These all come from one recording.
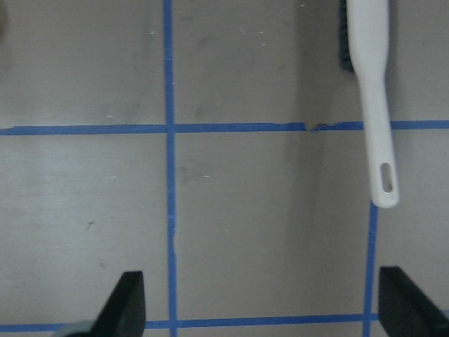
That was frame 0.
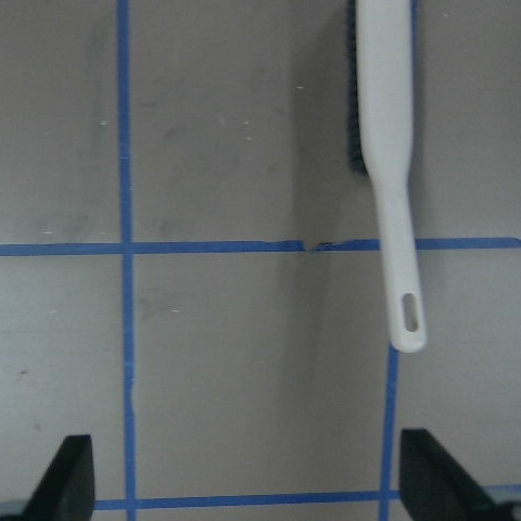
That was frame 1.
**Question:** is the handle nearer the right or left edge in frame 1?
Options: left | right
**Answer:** right

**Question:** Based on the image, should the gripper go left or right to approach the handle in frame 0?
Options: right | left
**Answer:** right

